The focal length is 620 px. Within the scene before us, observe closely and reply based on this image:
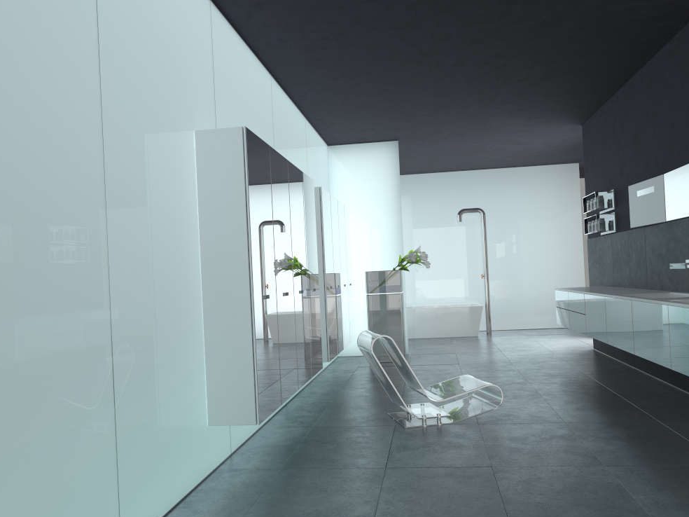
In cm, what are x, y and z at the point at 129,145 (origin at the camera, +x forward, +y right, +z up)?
(365, -125, 66)

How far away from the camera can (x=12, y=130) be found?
2.61 meters

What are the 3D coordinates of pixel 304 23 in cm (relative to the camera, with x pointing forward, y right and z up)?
(581, -37, 218)

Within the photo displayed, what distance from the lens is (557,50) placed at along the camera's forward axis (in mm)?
6844

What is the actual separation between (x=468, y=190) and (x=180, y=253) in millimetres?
11151

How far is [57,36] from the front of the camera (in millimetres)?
2980

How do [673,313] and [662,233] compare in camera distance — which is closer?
[673,313]

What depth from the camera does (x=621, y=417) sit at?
570cm

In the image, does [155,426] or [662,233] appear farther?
[662,233]

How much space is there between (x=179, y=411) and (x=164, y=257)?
103 centimetres

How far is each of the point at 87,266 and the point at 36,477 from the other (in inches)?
40.0

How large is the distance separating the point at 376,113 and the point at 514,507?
6.58m

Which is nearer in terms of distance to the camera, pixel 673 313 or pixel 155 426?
pixel 155 426

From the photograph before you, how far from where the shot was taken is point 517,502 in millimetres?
3737

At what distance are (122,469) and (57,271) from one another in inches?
46.5

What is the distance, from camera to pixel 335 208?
892cm

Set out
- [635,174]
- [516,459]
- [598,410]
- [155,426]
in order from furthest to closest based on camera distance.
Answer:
[635,174]
[598,410]
[516,459]
[155,426]

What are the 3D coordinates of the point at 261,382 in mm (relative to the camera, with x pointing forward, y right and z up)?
(4679, -627, -934)

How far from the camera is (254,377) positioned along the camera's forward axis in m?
4.59

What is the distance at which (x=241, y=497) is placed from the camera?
4.08 meters

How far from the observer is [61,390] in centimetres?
284

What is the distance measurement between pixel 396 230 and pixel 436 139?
1.78 m

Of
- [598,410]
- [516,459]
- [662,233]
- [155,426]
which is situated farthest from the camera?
[662,233]
